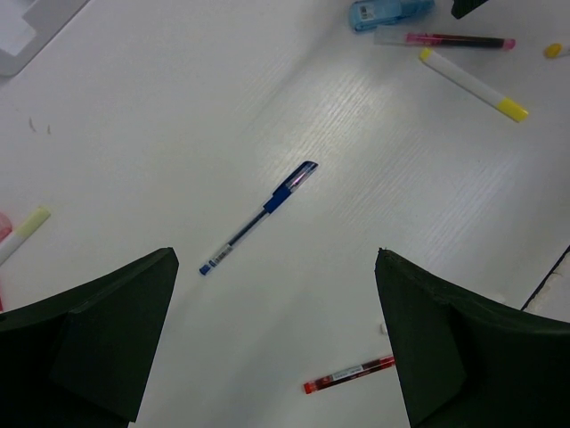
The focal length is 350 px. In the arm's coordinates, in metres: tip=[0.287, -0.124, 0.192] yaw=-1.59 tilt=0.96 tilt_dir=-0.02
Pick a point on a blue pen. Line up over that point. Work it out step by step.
Blue pen: pixel (258, 217)
Where the gripper would land: (279, 251)
Gap right in the picture ≈ -0.021 m
Gap up in the picture ≈ 0.033 m
Picture right, in the arm's axes = (cos(yaw), sin(yaw)) = (cos(-1.59), sin(-1.59)) = (-0.019, -1.000)
Picture up, in the arm's axes = (-sin(yaw), cos(yaw)) = (1.000, -0.019)
Move = gap right * picture right + gap up * picture up = -0.021 * (-0.019, -1.000) + 0.033 * (1.000, -0.019) = (0.033, 0.020) m
Target = tip + move = (0.287, -0.124) + (0.033, 0.020) = (0.320, -0.104) m
Distance to move = sqrt(0.033^2 + 0.020^2) = 0.039 m
Lined up before moving (within 0.02 m)? 0.039 >= 0.02, so no
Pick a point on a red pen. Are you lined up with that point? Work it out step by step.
Red pen: pixel (349, 374)
Where the gripper would land: (279, 251)
Gap right in the picture ≈ 0.064 m
Gap up in the picture ≈ -0.116 m
Picture right, in the arm's axes = (cos(yaw), sin(yaw)) = (cos(-1.59), sin(-1.59)) = (-0.019, -1.000)
Picture up, in the arm's axes = (-sin(yaw), cos(yaw)) = (1.000, -0.019)
Move = gap right * picture right + gap up * picture up = 0.064 * (-0.019, -1.000) + (-0.116) * (1.000, -0.019) = (-0.117, -0.062) m
Target = tip + move = (0.287, -0.124) + (-0.117, -0.062) = (0.170, -0.186) m
Distance to move = sqrt((-0.117)^2 + (-0.062)^2) = 0.132 m
Lined up (within 0.02 m)? 0.132 >= 0.02, so no
